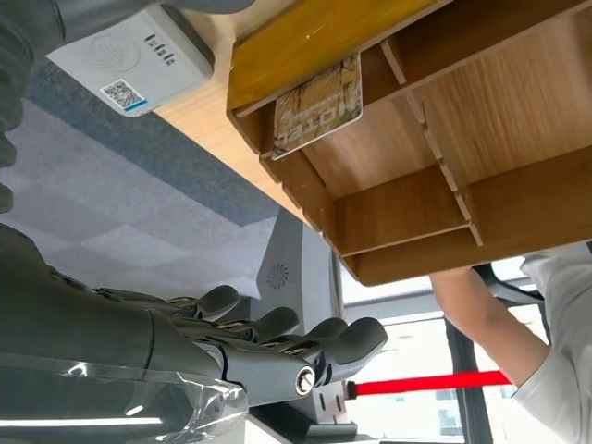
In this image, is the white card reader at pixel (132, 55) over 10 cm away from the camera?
yes
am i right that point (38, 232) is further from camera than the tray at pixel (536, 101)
yes
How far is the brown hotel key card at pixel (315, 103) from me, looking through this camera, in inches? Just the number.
7.8
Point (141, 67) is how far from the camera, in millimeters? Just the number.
247
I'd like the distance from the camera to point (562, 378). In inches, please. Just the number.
26.0
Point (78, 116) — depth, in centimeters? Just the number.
141.1
